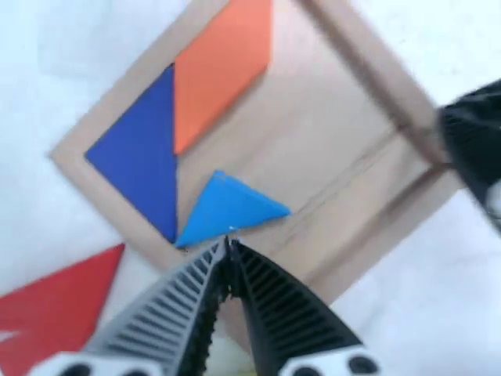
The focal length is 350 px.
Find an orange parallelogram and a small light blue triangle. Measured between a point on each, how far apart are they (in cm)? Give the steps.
Orange parallelogram: at (218, 62), depth ≈ 13.0 cm
Small light blue triangle: at (231, 205), depth ≈ 14.1 cm
Difference in the image plane ≈ 5.3 cm
Depth difference = 14.1 - 13.0 = 1.1 cm
Total distance = √(difference in the image plane² + depth difference²) = √(5.3² + 1.1²) = 5.4 cm
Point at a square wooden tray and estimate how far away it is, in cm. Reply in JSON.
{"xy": [367, 66], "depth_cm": 13.7}
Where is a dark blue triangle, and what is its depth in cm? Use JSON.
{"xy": [140, 157], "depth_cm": 13.7}
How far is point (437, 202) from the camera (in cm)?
14.3
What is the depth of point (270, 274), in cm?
10.6
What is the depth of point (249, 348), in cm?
15.0
